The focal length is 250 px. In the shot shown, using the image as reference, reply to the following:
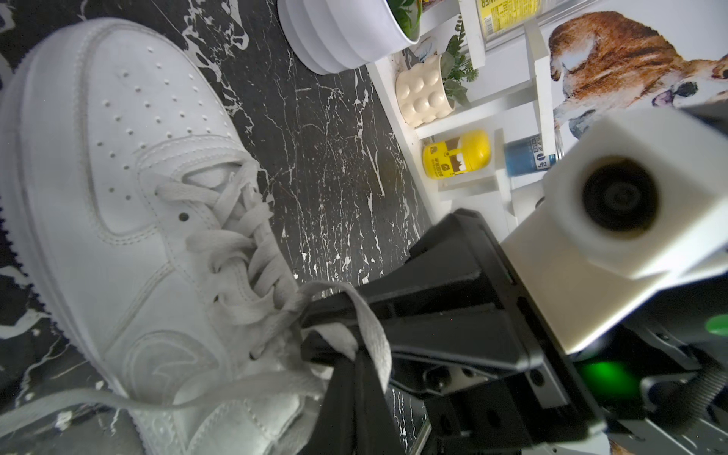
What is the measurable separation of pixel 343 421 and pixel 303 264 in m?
0.197

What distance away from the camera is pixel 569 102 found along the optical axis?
0.577 metres

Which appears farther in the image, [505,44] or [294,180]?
[505,44]

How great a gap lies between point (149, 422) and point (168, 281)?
5.4 cm

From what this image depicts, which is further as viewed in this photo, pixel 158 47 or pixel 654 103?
pixel 654 103

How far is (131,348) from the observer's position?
104 mm

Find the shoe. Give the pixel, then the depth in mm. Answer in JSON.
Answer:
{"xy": [129, 196], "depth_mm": 108}

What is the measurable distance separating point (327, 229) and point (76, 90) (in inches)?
8.26

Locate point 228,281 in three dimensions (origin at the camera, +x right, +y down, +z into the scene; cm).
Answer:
(-5.6, 2.4, 11.1)

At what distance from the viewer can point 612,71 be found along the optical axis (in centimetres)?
53.5

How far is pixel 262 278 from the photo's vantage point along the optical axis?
11.6 cm

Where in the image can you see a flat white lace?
[367, 327]

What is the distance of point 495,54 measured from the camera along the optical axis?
2.075 ft

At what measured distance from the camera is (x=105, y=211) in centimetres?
10.6

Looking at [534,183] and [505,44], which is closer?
[534,183]

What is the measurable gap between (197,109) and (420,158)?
1.491 ft

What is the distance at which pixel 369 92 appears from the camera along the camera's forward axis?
41.2 cm

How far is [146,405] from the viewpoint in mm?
102

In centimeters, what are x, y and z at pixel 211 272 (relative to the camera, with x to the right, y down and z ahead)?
(-6.3, 2.0, 11.1)
